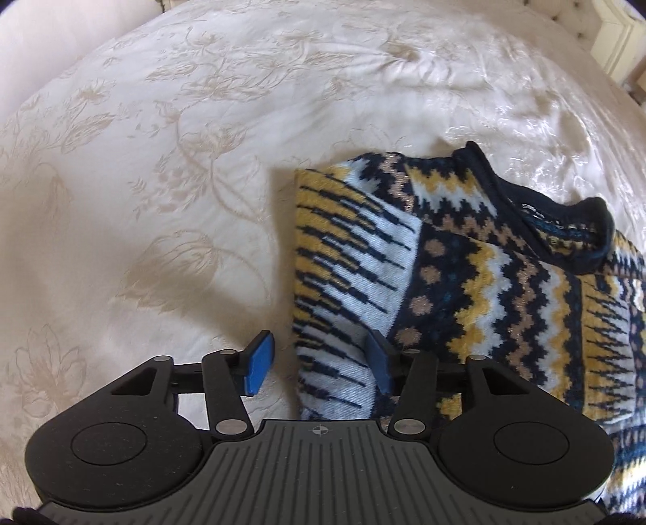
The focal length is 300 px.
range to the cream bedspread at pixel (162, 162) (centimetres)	18
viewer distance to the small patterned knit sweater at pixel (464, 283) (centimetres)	16
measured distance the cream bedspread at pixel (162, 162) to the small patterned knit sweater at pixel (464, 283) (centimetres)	21
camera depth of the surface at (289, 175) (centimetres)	19
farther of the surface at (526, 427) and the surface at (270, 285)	surface at (270, 285)
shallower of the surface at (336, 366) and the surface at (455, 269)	surface at (336, 366)
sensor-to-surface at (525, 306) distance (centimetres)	15
